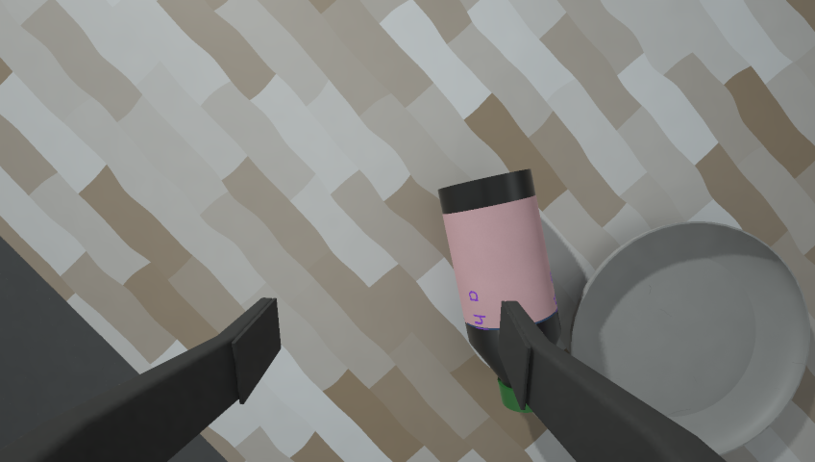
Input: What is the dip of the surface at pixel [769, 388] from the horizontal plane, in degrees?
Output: 29
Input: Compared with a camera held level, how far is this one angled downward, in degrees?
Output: 86
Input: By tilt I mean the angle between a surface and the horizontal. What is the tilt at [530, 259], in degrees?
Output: 22
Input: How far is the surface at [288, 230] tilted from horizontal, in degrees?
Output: 0
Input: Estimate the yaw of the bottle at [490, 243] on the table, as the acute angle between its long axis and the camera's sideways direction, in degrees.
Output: 78
